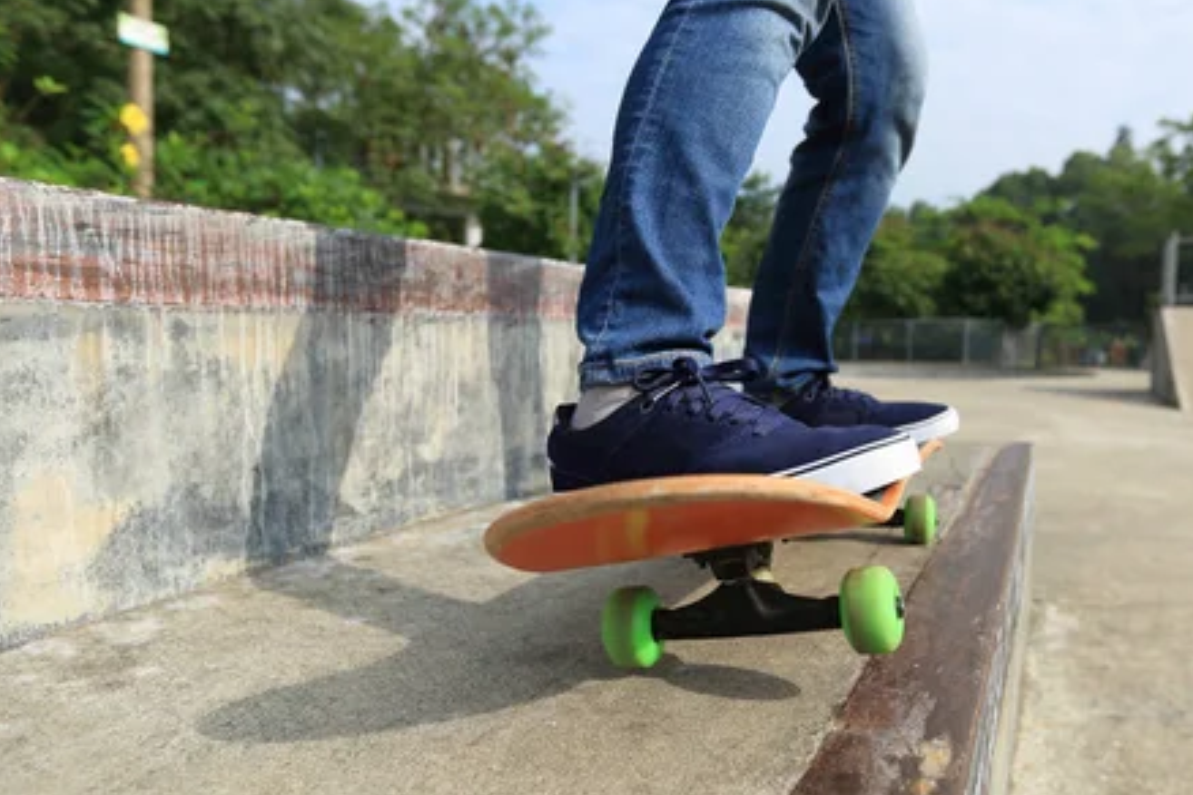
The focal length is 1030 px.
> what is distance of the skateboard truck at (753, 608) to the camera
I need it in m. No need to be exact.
Its depth is about 0.74 m.
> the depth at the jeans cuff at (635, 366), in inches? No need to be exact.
About 29 in from the camera.
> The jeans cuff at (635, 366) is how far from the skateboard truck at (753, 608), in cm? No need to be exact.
About 19 cm.
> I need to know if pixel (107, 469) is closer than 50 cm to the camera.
no
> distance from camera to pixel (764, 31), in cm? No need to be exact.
It's 76 cm away.
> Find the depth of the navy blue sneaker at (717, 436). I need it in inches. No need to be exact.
Around 28 in.
